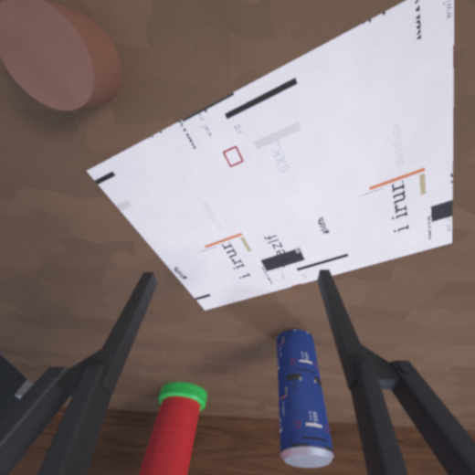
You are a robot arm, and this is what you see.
The sideways correction needed to align the end effector with the cylinder at (58, 54) is 10.5 cm left.
The forward distance from the fingertips along the gripper's pointing direction to the sheet of paper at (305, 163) is 10.3 cm.
The remaining forward travel before the fingers are even with the cylinder at (58, 54) is 8.3 cm.
Measured at the fingertips, my distance to the can at (301, 402) is 20.4 cm.
To bring the tool in line with the sheet of paper, nudge it right.
The horizontal offset in the image from the tool tip to the point at (418, 335) is 24.2 cm right.
Depth-wise, along the approach, the point at (418, 335) lies in front of the fingers by 7.7 cm.
Compared with the fingertips, the point at (391, 9) sits off to the side by 9.7 cm right.
